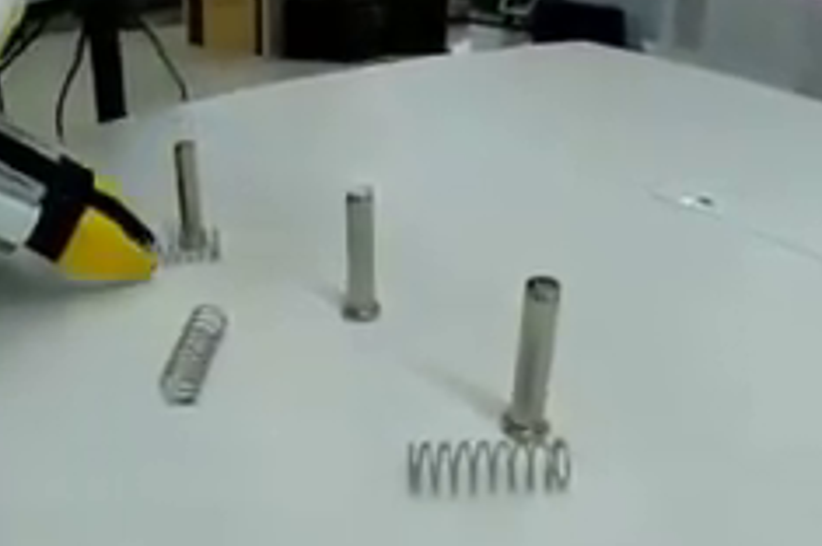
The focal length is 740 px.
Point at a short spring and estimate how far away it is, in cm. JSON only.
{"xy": [445, 467], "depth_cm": 24.6}
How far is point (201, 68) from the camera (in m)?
4.636
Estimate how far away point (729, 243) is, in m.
0.425
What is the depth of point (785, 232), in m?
0.450
